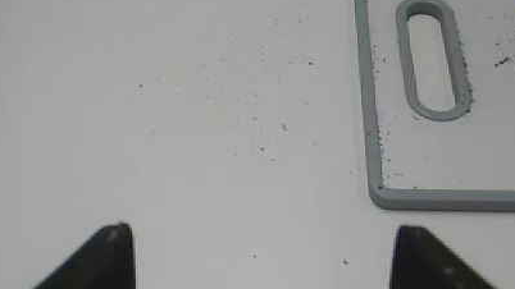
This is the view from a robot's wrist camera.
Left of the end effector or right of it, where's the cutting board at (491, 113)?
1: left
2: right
2
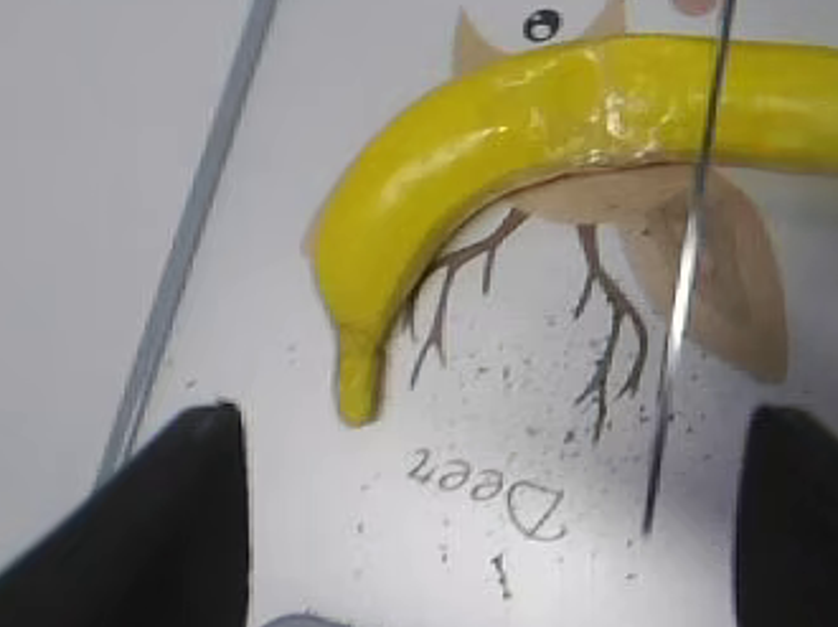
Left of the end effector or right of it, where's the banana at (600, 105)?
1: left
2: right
2
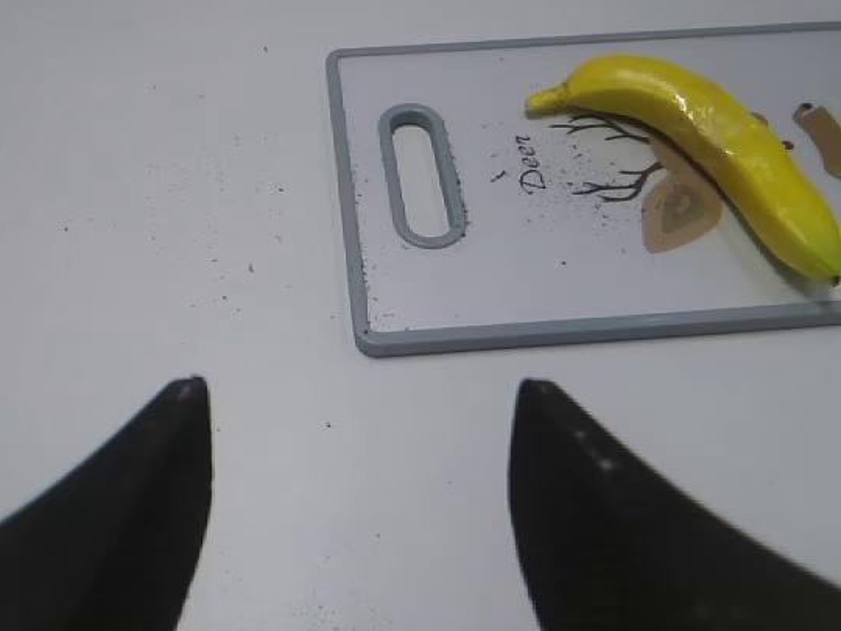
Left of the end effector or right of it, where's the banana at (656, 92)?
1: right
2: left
1
